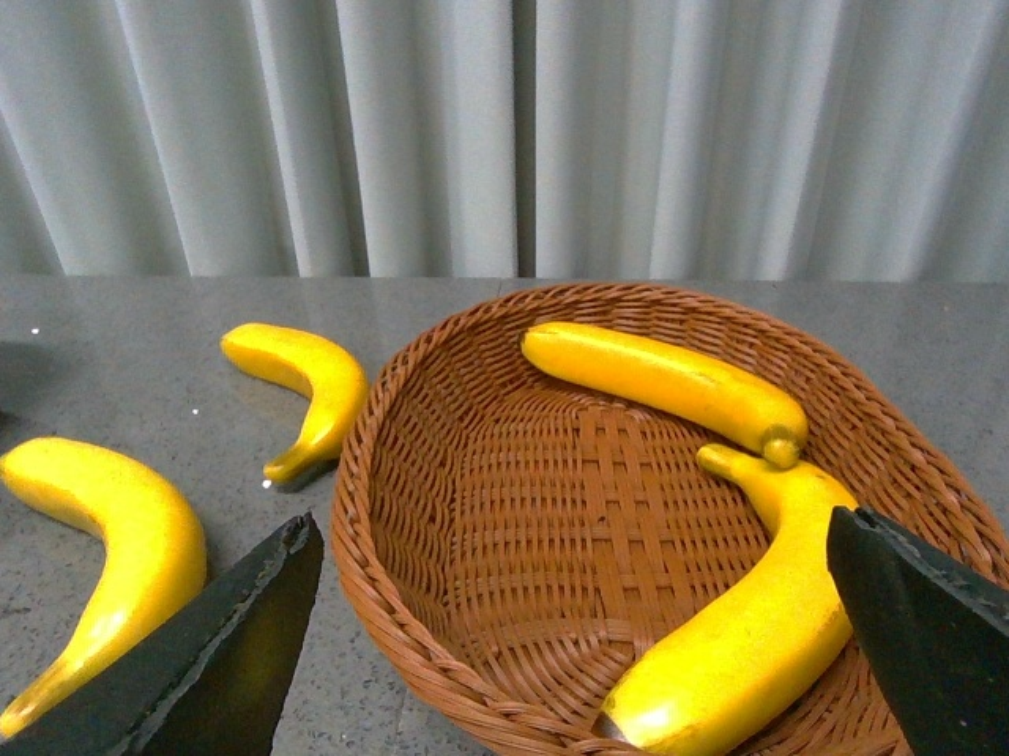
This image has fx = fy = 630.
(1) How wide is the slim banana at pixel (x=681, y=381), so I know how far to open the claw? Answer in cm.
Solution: 3.8 cm
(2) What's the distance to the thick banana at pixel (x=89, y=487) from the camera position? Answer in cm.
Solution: 30.3 cm
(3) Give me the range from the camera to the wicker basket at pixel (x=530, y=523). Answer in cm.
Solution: 31.6 cm
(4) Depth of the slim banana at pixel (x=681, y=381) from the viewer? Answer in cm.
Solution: 36.3 cm
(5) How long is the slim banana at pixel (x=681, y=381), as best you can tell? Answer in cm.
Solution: 17.4 cm
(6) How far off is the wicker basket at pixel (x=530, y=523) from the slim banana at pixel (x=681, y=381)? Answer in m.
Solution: 0.124 m
